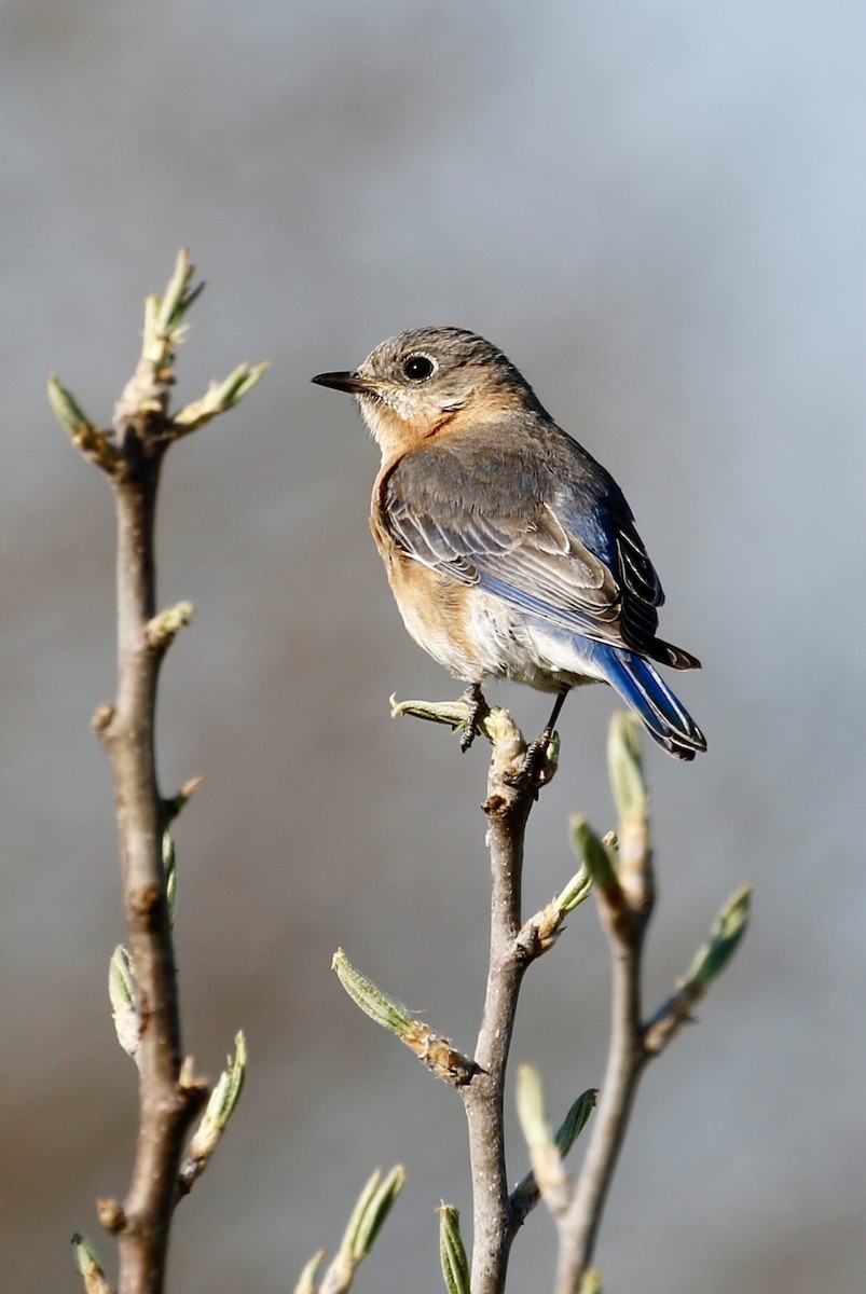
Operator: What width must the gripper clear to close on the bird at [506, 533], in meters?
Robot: 0.066
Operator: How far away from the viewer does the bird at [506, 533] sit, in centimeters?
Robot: 62.7
